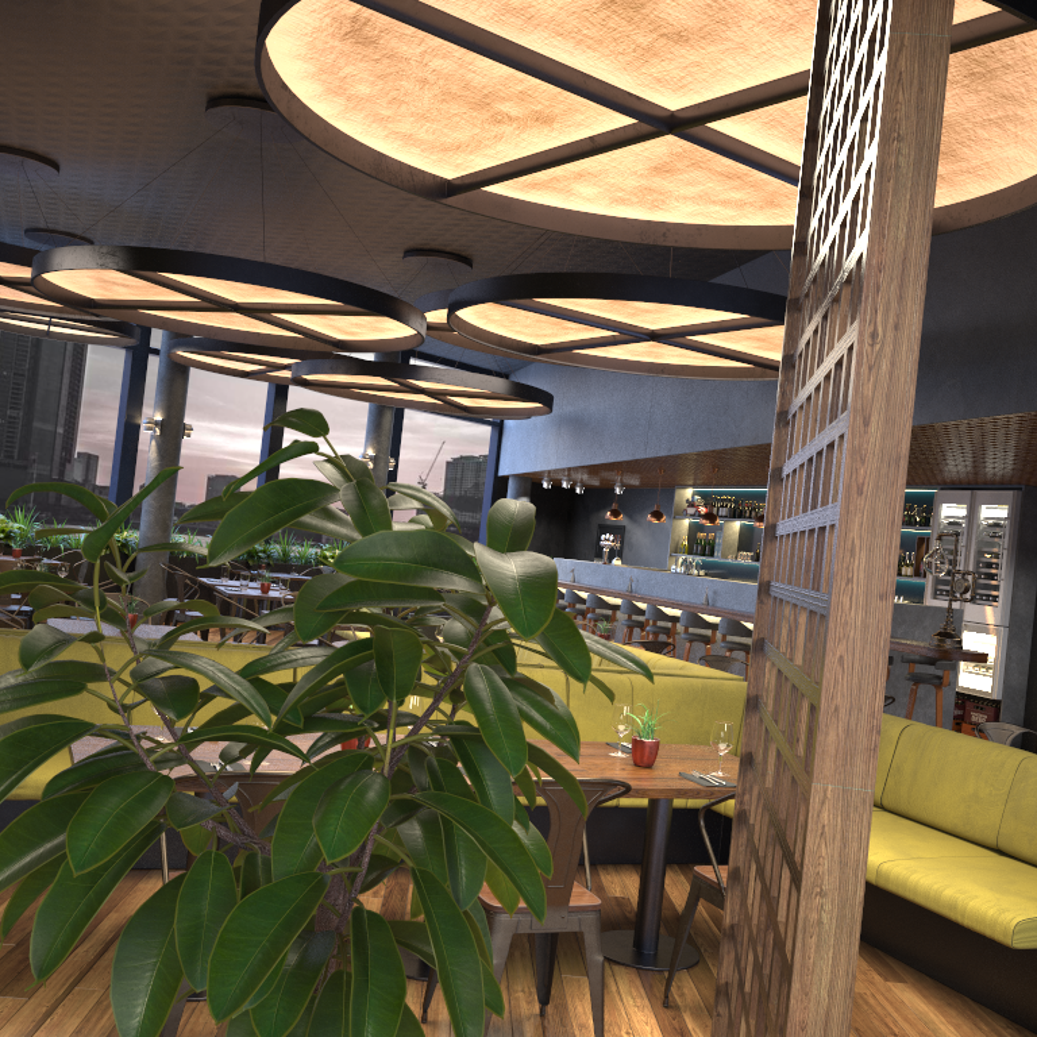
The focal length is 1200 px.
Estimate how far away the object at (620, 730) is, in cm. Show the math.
Edges: (624, 704), (620, 757)
Real size ≈ 21.9 cm
Size in the image = √((624 − 620)² + (757 − 704)²) = 53 px
Distance = focal length × real size ÷ size in the image = 1200 × 21.9 ÷ 53 = 495.8 cm
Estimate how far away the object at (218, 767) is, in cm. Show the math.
Edges: (199, 766), (246, 769)
Real size ≈ 15.3 cm
Size in the image = √((246 − 199)² + (769 − 766)²) = 47 px
Distance = focal length × real size ÷ size in the image = 1200 × 15.3 ÷ 47 = 390.6 cm
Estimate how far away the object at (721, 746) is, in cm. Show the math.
Edges: (725, 722), (718, 776)
Real size ≈ 21.6 cm
Size in the image = √((725 − 718)² + (776 − 722)²) = 54 px
Distance = focal length × real size ÷ size in the image = 1200 × 21.6 ÷ 54 = 480.0 cm
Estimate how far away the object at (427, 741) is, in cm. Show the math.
Edges: (408, 742), (446, 742)
Real size ≈ 15.1 cm
Size in the image = 446 − 408 = 38 px
Distance = focal length × real size ÷ size in the image = 1200 × 15.1 ÷ 38 = 476.8 cm
